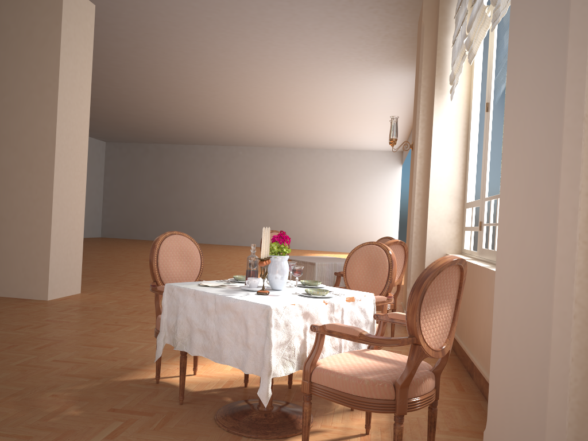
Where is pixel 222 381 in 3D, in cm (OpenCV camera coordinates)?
(-45, 98, 322)

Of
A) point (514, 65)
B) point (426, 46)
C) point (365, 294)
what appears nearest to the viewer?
point (514, 65)

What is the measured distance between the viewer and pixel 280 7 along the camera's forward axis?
707 centimetres

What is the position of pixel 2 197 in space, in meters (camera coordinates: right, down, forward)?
(-3.34, -0.34, 5.84)

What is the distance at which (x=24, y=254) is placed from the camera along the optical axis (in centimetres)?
580

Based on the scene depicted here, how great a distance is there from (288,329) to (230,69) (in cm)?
874

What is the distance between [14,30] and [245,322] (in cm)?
540

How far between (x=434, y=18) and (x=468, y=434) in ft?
14.1

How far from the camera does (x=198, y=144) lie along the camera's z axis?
2058 cm

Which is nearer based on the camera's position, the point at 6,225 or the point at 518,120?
the point at 518,120

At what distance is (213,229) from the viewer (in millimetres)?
20652

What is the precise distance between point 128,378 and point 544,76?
2.85 metres

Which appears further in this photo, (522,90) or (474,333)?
(474,333)

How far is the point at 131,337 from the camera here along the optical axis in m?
4.24

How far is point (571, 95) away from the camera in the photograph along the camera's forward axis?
110cm

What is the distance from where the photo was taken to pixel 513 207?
147 centimetres

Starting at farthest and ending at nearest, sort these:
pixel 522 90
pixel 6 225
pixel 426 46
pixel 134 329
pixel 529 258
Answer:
pixel 6 225, pixel 426 46, pixel 134 329, pixel 522 90, pixel 529 258

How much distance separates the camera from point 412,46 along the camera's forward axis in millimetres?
8303

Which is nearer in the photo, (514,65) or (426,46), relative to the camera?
(514,65)

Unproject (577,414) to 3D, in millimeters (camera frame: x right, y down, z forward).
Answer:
(597, 395, 1071)

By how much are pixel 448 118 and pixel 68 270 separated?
4.67m

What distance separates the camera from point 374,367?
2147 millimetres

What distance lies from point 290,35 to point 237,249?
10648 mm
